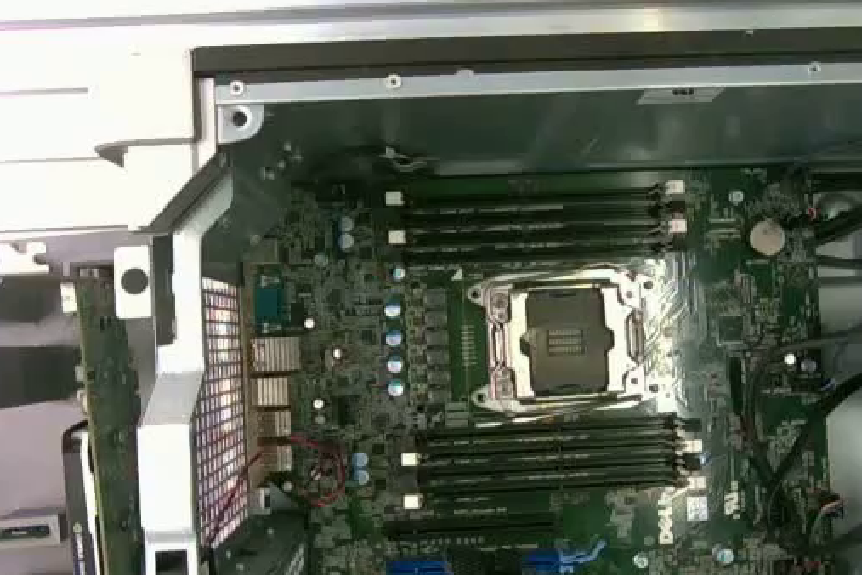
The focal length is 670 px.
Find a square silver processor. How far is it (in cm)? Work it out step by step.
Location: (565, 332)
Opposite edges: (489, 346), (643, 332)
Apparent size = sqrt((643 - 489)**2 + (346 - 332)**2) = 155 px
Actual size ~ 8.3 cm
Distance = focal length * actual size / apparent size = 670 * 8.3 / 155 = 35.9 cm
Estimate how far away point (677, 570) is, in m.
0.360
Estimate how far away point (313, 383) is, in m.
0.358
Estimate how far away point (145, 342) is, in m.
0.366
